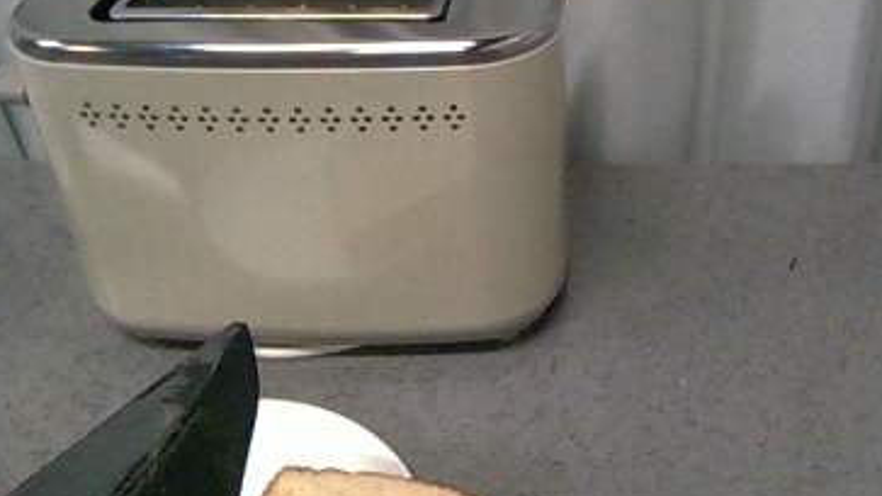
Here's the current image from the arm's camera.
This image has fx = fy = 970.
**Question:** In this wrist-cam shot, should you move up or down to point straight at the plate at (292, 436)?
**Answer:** Down, in the image.

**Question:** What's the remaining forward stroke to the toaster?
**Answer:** 0.29 metres forward.

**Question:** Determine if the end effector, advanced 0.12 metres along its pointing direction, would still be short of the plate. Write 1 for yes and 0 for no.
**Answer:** 1

